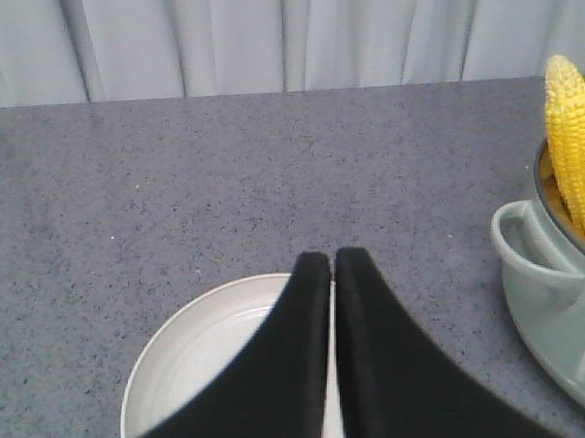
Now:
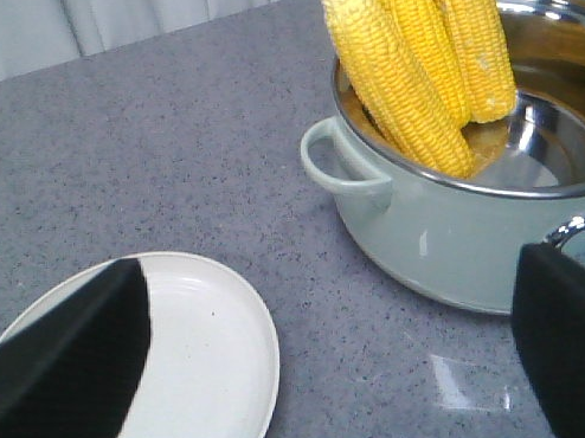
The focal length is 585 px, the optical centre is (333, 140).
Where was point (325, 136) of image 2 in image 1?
[516, 217]
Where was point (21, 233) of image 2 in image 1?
[212, 228]
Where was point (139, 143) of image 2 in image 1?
[322, 178]
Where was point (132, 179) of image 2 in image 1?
[311, 208]
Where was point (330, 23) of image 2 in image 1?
[551, 112]
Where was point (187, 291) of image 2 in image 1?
hidden
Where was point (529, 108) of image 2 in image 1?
out of view
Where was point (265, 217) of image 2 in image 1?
[427, 278]
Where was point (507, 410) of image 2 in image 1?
out of view
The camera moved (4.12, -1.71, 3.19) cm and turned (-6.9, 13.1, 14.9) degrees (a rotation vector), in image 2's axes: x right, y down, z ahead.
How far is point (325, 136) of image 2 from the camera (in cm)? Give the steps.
Match in image 1: (516, 217)
Lens distortion: small
Without the rotation = (516, 217) rotated by (6.9, -13.1, -14.9) degrees = (381, 114)
Disparity in x = 381 − 325 = 56 px
Pixels from centre = 381 − 333 = 48 px
Depth = (focal length × move right − pixels from centre × move ahead) / disparity = (585 × 4.12 − 48 × 3.19) / 56 = (2410.2 − 153.12) / 56 = 2257.08 / 56 = 40.3 cm
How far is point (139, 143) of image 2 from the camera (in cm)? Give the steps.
Match in image 1: (322, 178)
Lens distortion: small
Without the rotation = (322, 178) rotated by (6.9, -13.1, -14.9) degrees = (188, 127)
Disparity in x = 188 − 139 = 49 px
Pixels from centre = 188 − 333 = -145 px
Depth = (focal length × move right − pixels from centre × move ahead) / disparity = (585 × 4.12 − (-145) × 3.19) / 49 = (2410.2 − (-462.55)) / 49 = 2872.75 / 49 = 58.6 cm
